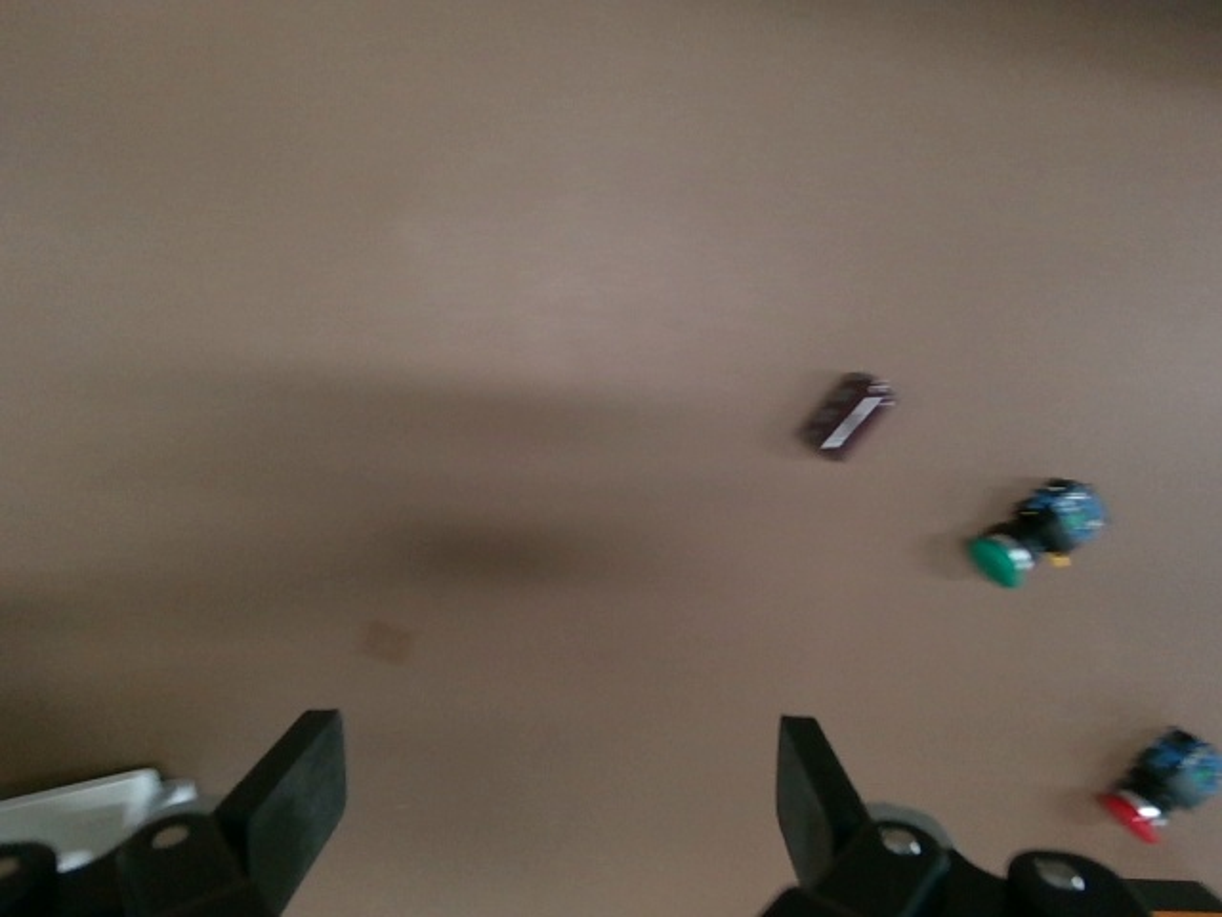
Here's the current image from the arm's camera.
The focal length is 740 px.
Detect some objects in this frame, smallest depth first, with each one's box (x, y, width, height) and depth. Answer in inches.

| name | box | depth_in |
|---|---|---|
| bottle with green cap | [968, 478, 139, 110] | 18.4 |
| bottle with red cap | [1100, 728, 122, 114] | 20.1 |

